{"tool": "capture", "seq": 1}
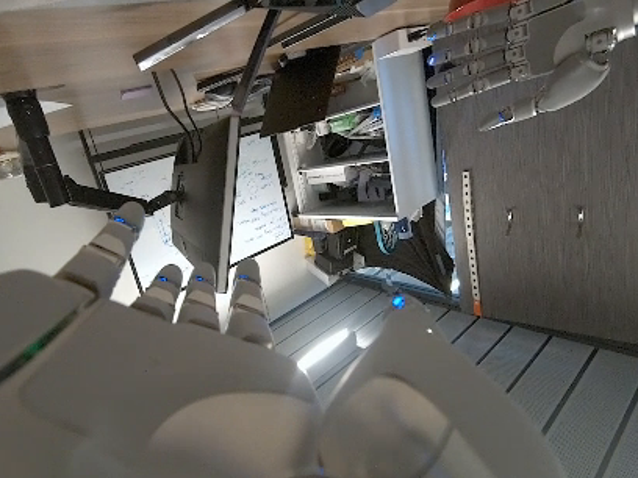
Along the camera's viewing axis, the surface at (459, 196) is 2.29m out.
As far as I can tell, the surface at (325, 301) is 3.12m from the camera.
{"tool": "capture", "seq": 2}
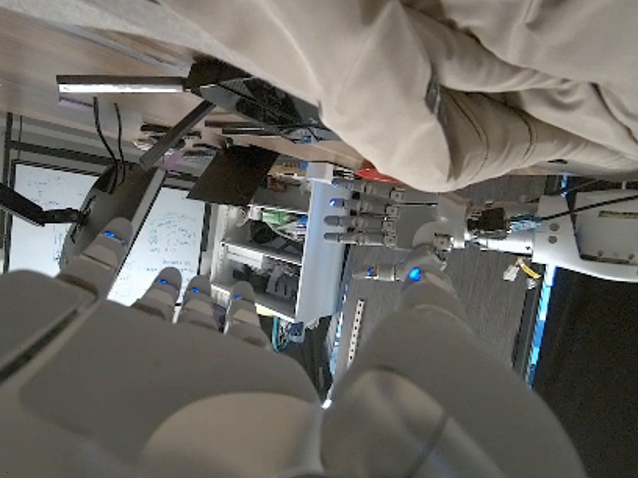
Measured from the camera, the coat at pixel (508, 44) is 0.19m away.
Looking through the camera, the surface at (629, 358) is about 1.67m away.
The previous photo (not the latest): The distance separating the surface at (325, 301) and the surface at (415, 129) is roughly 1.59m.
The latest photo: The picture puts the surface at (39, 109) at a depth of 0.87m.
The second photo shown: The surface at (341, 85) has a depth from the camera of 0.15m.
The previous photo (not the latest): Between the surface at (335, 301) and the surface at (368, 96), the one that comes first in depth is the surface at (368, 96).
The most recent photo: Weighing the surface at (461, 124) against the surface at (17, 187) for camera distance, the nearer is the surface at (461, 124).
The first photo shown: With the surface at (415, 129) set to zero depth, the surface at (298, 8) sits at -1.69m.
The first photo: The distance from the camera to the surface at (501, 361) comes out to 2.15m.
